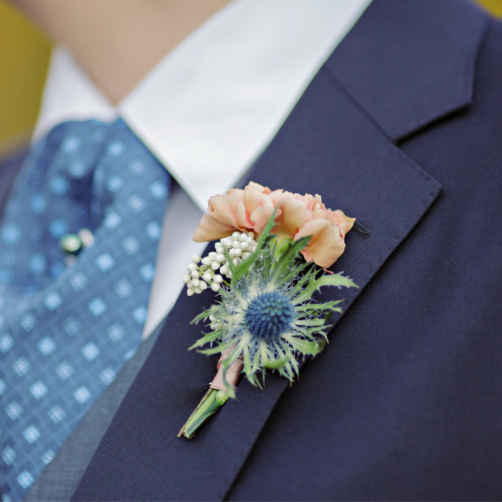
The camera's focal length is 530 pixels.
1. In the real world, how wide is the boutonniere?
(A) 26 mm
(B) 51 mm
(B)
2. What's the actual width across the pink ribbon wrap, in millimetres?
9 mm
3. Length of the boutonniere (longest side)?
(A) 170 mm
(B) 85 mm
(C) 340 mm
(B)
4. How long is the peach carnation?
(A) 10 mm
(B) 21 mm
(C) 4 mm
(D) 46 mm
(D)
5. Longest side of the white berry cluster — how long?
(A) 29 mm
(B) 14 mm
(A)
